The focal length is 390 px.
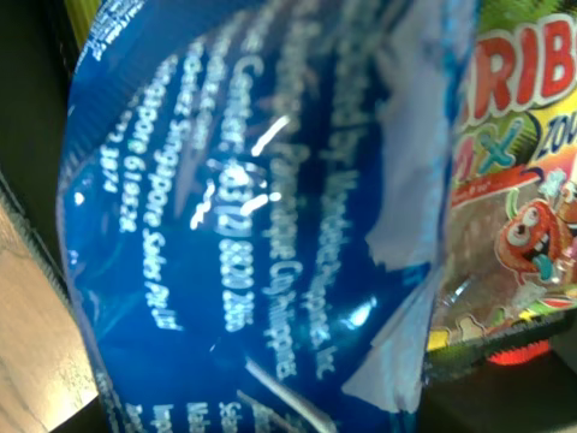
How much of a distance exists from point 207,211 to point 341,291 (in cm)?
2.4

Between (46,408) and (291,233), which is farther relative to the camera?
(46,408)

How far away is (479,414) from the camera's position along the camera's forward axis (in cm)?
17.6

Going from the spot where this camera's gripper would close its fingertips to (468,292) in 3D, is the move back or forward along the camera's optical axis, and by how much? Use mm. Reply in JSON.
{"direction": "forward", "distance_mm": 41}

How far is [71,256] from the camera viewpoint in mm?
61

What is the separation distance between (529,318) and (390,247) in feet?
0.461

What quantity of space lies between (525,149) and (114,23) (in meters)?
0.120

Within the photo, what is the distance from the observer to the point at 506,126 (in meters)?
0.117

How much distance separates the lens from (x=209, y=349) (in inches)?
2.29

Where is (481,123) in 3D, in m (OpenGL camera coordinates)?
(0.054, 0.026, -0.112)

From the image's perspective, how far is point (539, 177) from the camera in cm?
13.2

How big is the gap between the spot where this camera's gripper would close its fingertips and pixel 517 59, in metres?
0.104

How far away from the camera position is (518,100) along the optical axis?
114 millimetres

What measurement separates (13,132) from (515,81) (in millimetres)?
123

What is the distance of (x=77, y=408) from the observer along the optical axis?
21.6 cm

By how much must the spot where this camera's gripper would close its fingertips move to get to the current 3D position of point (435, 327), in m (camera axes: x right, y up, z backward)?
(0.057, -0.004, -0.041)

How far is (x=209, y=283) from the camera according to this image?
0.057 metres

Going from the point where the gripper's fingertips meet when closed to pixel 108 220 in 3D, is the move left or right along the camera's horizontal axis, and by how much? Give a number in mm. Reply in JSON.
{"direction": "left", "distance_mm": 20}

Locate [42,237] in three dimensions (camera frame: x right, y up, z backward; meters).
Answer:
(-0.048, -0.004, -0.073)

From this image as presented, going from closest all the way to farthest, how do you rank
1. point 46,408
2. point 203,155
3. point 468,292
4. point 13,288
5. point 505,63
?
point 203,155 < point 505,63 < point 468,292 < point 13,288 < point 46,408

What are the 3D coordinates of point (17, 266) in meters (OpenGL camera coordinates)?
(-0.117, -0.022, -0.160)

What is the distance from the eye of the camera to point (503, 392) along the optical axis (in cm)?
18.3

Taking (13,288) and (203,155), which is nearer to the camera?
(203,155)

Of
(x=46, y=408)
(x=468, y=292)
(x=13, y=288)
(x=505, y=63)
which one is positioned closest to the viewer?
(x=505, y=63)

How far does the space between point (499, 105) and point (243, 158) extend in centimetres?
8.9

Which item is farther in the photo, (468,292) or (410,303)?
(468,292)
